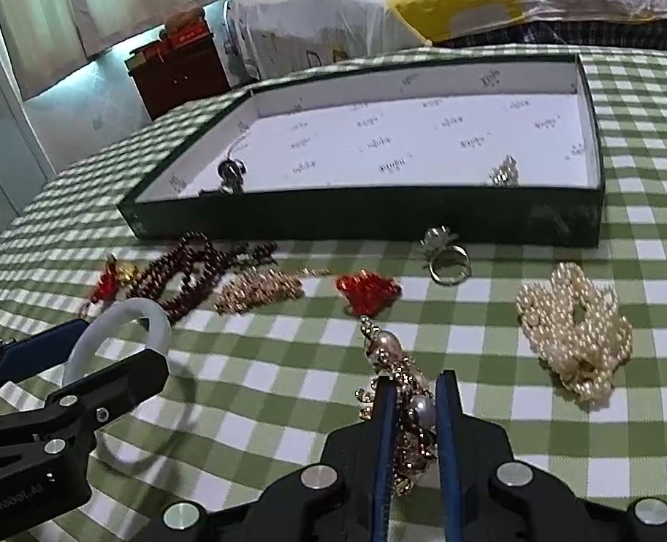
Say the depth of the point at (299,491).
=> Roughly 7.0 cm from the viewpoint.
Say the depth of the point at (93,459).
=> Roughly 18.8 cm from the viewpoint.
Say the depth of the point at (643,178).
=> Roughly 21.5 cm from the viewpoint.
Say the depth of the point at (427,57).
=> Roughly 52.7 cm from the viewpoint.
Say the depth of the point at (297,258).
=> Roughly 25.3 cm from the viewpoint.
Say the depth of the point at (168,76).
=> Roughly 200.1 cm from the viewpoint.
